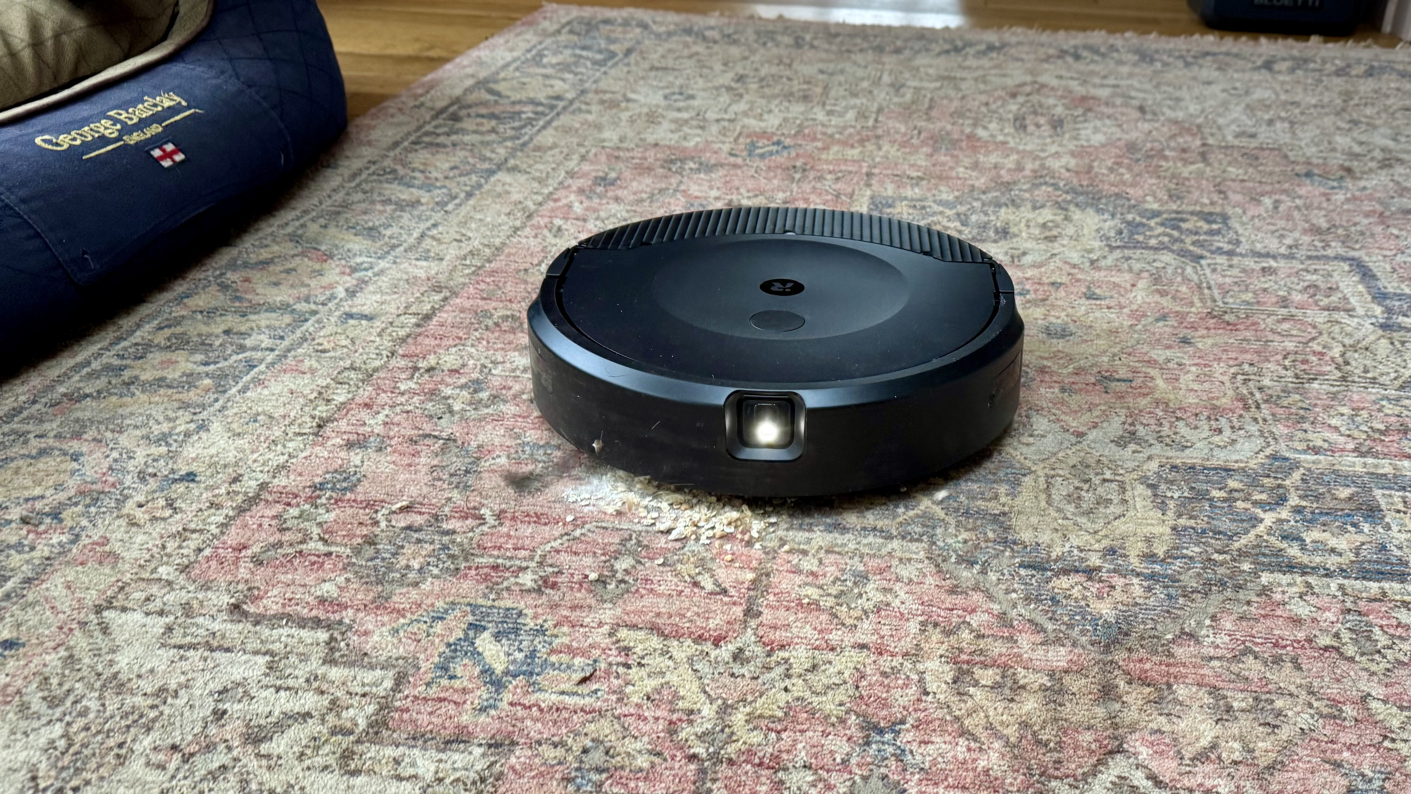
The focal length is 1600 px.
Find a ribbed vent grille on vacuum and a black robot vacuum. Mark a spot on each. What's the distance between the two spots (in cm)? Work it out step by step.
Ribbed vent grille on vacuum: at (785, 226), depth ≈ 123.3 cm
Black robot vacuum: at (775, 351), depth ≈ 106.0 cm
Offset in the image plane ≈ 10.2 cm
Depth offset = 123.3 − 106.0 = 17.3 cm
Total distance = √(offset in the image plane² + depth offset²) = √(10.2² + 17.3²) = 20.1 cm
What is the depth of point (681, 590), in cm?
100.7
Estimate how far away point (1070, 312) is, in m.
1.350
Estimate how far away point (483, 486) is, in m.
1.104
